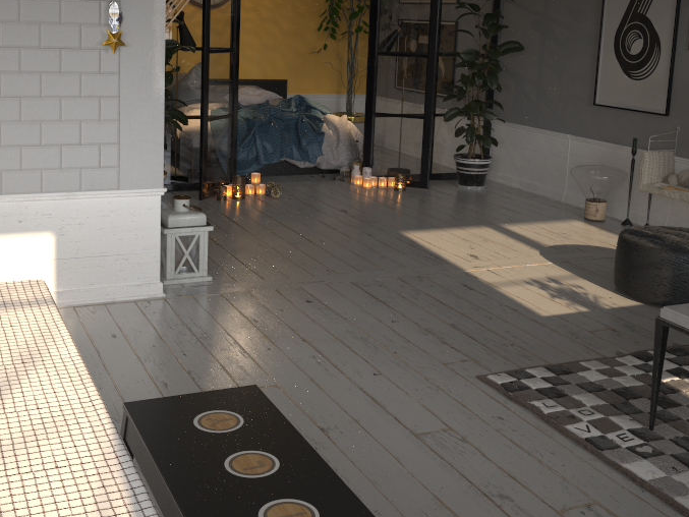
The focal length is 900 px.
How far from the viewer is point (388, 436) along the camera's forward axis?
3431 mm

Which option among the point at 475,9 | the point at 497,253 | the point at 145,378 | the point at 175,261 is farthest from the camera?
the point at 475,9

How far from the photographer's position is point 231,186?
748 cm

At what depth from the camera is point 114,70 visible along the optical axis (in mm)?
4435

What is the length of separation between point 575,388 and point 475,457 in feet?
2.58

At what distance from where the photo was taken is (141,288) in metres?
4.81

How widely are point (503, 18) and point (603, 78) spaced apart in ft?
3.47

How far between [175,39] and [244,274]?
2847 mm

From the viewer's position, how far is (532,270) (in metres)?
5.75

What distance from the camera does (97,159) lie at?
451 cm

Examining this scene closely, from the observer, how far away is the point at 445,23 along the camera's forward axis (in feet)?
27.5

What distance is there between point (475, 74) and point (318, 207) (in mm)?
1973

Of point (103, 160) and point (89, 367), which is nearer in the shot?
point (89, 367)

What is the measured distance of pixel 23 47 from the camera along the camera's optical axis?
4.22m

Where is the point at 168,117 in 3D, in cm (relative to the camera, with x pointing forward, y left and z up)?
(745, 148, 118)

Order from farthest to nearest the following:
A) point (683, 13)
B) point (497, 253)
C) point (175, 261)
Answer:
point (683, 13) > point (497, 253) > point (175, 261)

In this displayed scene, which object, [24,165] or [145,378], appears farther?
[24,165]

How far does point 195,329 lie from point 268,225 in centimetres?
226

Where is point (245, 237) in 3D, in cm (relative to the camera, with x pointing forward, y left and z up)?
(622, 68, 15)

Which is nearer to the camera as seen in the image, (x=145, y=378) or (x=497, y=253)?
(x=145, y=378)

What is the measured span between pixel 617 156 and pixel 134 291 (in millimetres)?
4323

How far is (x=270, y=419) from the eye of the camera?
2447 millimetres

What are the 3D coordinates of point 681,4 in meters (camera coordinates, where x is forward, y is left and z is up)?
(6.60, -2.50, 1.88)
